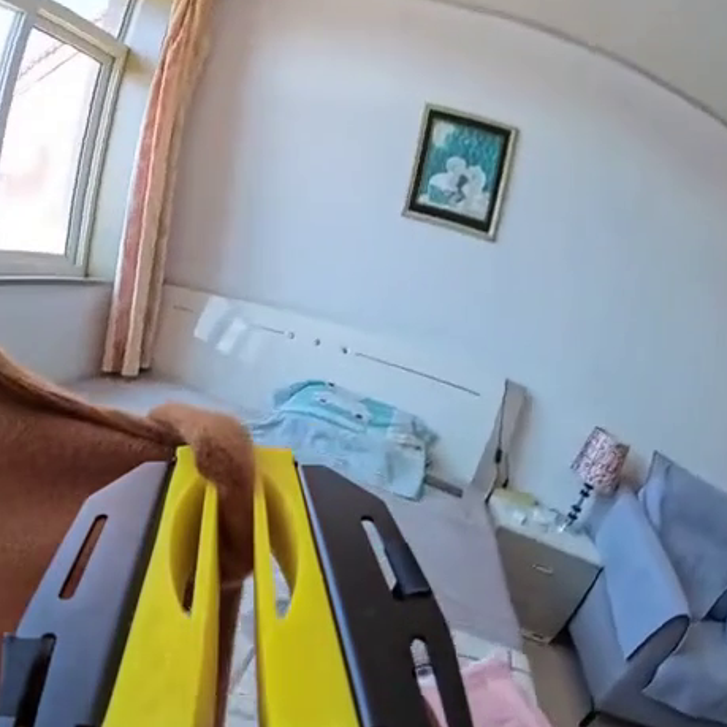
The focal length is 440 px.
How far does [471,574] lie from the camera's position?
1.310m

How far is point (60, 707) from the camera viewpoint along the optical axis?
0.132 feet

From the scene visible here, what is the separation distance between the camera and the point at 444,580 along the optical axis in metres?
1.218

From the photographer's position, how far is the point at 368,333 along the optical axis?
2382 mm

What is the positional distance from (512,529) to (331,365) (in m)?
1.210

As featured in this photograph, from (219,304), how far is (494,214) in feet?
5.069

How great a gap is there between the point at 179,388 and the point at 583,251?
225.6cm

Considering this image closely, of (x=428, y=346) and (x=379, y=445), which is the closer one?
(x=379, y=445)

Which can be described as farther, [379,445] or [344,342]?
[344,342]

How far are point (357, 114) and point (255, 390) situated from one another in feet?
5.323

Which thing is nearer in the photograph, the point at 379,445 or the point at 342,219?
the point at 379,445

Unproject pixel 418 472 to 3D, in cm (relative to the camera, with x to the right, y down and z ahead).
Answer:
(24.9, 45.8, 191.1)

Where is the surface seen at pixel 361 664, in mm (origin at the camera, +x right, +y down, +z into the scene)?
(2, 47, 61)

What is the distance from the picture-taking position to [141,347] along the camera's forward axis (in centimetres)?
225.1

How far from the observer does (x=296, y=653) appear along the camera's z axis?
0.060 metres

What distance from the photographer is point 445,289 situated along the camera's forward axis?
7.731 feet

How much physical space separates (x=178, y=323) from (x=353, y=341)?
101.0cm

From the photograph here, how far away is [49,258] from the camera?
193.2 cm

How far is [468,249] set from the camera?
2.343 m

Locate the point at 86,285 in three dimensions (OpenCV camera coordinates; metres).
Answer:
(-1.324, -0.467, 1.957)

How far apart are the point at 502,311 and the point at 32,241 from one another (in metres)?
2.410
